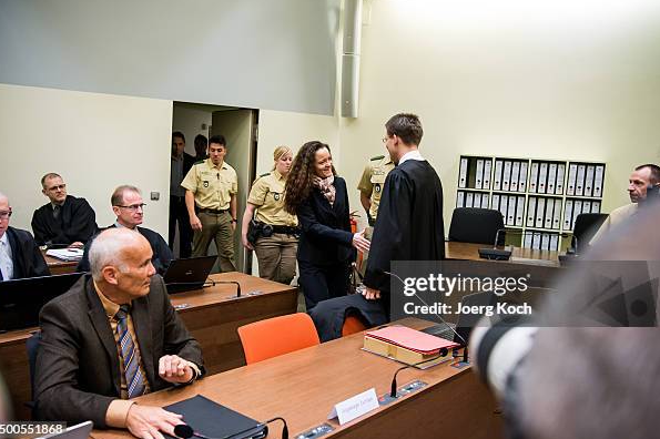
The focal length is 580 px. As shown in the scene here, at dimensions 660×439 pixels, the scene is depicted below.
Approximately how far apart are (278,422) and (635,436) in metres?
1.39

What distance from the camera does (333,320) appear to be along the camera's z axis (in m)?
2.85

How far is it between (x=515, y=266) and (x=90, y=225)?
3.60m

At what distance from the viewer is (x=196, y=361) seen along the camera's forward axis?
2188 mm

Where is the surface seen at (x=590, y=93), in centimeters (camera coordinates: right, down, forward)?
(294, -142, 654)

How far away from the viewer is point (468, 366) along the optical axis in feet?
7.76

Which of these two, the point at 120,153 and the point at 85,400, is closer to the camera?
the point at 85,400

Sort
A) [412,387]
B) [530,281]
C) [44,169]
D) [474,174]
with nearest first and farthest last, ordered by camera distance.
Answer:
1. [412,387]
2. [530,281]
3. [44,169]
4. [474,174]

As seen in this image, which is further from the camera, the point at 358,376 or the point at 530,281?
the point at 530,281

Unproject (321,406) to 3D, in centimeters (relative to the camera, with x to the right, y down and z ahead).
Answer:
(-3, 62, 192)

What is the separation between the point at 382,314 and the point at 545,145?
15.0 feet

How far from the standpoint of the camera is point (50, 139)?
5196 mm

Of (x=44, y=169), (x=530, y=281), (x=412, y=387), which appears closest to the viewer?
(x=412, y=387)

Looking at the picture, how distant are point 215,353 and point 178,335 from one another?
3.92 ft

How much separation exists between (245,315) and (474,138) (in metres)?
4.57

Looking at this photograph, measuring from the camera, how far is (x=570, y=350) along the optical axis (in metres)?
0.57

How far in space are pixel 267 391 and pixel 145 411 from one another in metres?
0.47

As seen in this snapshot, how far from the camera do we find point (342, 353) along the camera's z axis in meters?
2.46

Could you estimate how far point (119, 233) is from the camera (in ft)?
7.05

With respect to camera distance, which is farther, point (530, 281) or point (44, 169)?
point (44, 169)

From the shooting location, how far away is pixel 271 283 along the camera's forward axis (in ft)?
12.9

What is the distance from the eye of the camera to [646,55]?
630 cm

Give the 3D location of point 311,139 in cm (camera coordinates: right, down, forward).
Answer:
(-25, -106, 759)
